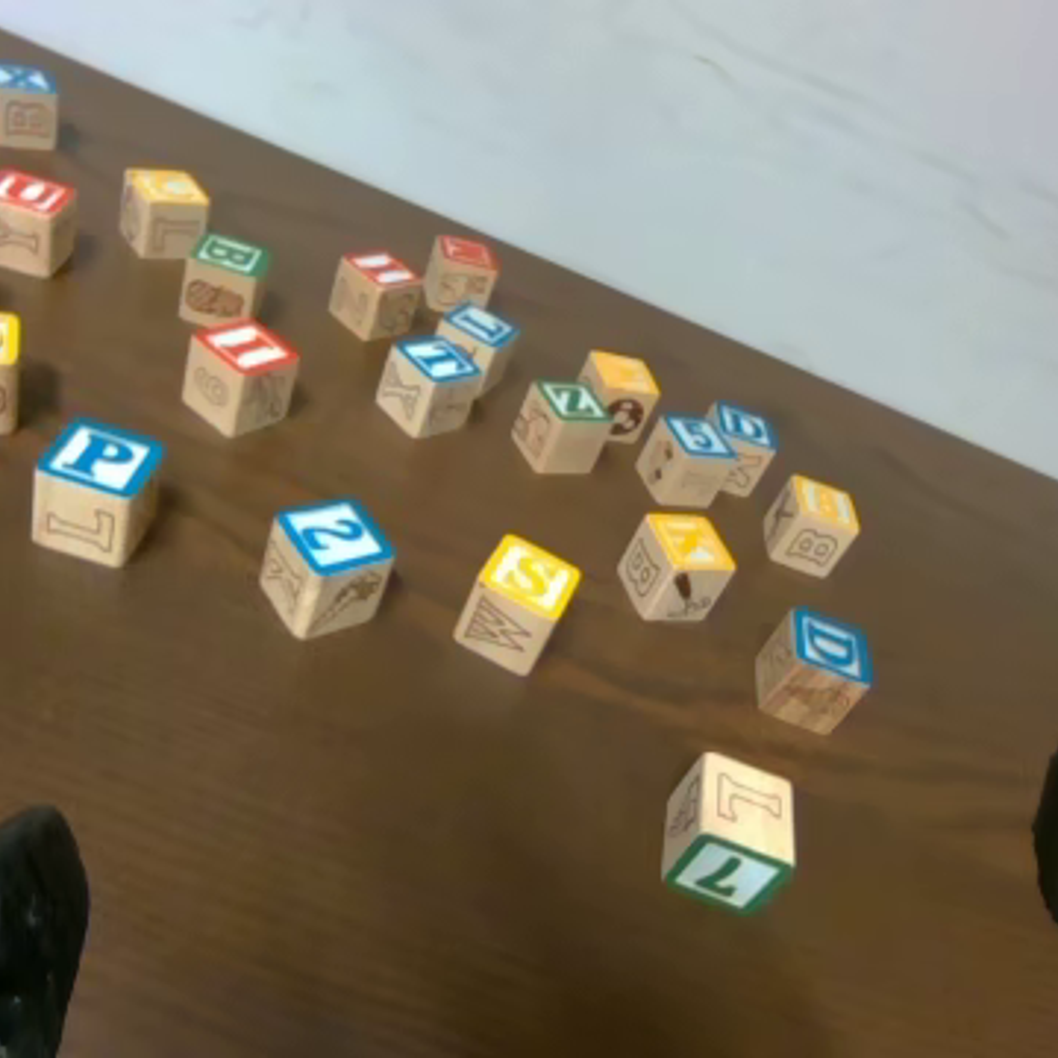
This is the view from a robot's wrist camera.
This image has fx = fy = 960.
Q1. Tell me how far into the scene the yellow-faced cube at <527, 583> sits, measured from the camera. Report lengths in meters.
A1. ~0.319 m

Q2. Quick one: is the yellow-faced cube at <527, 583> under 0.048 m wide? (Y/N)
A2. Y

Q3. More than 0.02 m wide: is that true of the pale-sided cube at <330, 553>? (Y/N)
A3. Y

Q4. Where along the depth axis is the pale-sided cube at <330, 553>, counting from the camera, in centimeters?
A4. ~29.7 cm

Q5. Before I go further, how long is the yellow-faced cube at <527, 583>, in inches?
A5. ~1.6 in

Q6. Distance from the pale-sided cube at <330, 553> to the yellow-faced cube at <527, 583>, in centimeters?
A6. ~6.6 cm

